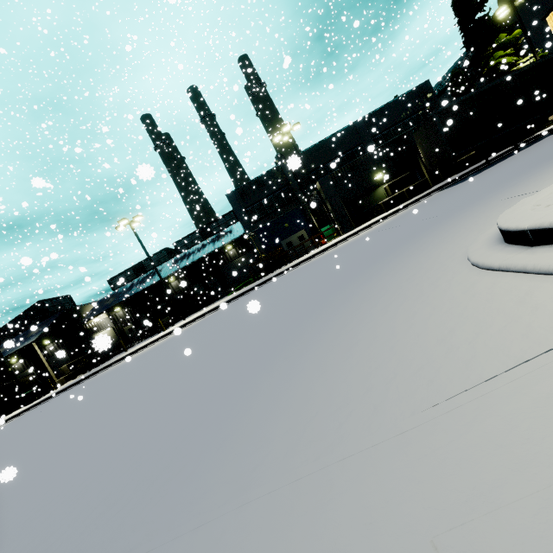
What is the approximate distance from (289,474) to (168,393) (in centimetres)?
379

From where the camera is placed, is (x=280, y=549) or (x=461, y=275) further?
(x=461, y=275)

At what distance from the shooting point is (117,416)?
16.9ft

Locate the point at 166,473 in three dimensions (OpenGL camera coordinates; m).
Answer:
(-0.94, -1.68, -2.36)

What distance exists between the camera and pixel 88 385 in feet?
49.1

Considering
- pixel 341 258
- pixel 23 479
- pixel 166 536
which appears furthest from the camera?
pixel 341 258

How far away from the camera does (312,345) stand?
3445 millimetres

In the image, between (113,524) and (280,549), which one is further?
(113,524)

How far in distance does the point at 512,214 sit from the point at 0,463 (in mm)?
11389

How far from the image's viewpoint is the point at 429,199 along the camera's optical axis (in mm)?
16109

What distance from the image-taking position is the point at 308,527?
4.15 ft

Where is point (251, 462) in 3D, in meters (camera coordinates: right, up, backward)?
(-0.17, -1.29, -1.91)

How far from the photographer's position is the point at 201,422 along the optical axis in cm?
293

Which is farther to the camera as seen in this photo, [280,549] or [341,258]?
[341,258]

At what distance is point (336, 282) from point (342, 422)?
4.93 metres

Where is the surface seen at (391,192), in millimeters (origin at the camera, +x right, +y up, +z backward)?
(9093, 6641, -21797)

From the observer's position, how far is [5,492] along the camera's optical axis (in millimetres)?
4176

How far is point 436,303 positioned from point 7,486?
689cm

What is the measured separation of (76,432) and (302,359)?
5.49 m

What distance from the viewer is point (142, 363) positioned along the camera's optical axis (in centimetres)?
1181

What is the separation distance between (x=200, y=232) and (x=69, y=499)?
41307 mm

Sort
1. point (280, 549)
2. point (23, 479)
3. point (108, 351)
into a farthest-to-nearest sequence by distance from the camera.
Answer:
1. point (108, 351)
2. point (23, 479)
3. point (280, 549)

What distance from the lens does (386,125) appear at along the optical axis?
98.8ft
